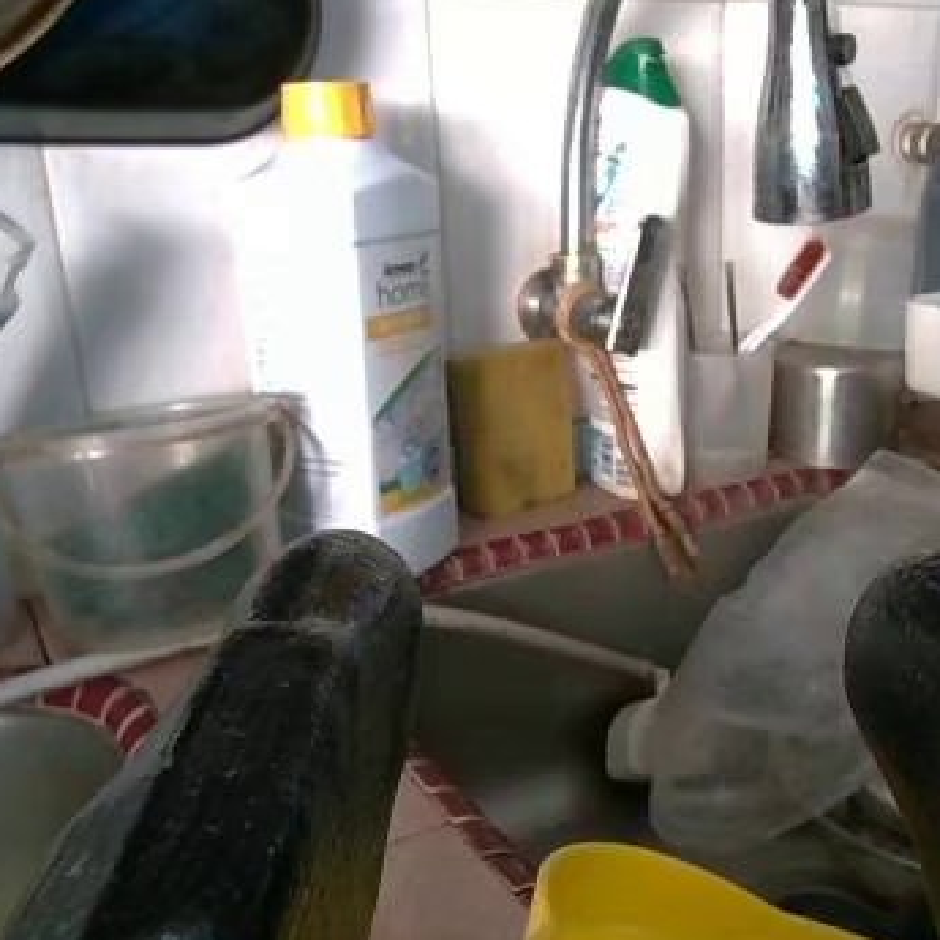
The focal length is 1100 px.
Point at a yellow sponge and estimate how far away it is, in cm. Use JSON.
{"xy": [510, 390], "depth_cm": 60.8}
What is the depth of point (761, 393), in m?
0.67
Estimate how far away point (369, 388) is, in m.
0.49
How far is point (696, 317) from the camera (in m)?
0.63
